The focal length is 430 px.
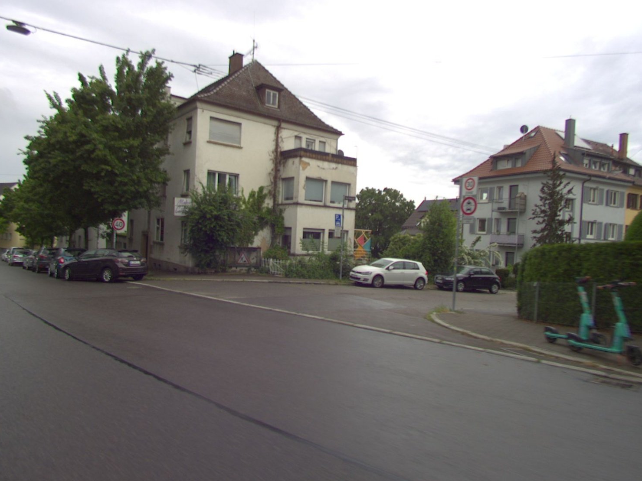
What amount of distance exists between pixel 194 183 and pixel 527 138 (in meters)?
33.8

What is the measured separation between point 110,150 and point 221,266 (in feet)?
26.8

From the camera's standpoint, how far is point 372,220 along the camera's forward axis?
73565mm

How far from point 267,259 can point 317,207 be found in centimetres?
434

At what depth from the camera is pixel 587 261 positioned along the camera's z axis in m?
10.4

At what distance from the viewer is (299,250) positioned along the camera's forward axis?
25563 mm

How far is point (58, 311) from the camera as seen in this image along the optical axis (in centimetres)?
963

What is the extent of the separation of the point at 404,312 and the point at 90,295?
9.94 meters

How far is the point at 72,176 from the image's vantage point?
21.7 meters

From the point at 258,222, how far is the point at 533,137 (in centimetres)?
3000

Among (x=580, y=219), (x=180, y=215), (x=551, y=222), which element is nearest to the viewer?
(x=180, y=215)

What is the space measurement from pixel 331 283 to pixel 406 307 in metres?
7.08

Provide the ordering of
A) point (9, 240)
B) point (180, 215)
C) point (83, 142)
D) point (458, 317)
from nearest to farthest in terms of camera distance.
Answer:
point (458, 317) < point (83, 142) < point (180, 215) < point (9, 240)

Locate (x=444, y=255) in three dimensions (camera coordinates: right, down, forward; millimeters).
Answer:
(7520, 873, 26910)

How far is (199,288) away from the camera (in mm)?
16225

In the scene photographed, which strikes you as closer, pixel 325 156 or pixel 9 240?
pixel 325 156

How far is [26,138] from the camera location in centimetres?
2156

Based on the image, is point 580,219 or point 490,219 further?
point 490,219

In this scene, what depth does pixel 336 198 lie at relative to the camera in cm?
2768

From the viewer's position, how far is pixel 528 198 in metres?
38.5

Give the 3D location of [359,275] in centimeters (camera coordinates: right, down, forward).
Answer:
(186, 167, 2146)

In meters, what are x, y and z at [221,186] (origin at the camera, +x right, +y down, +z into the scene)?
(-5.30, -2.79, 22.75)
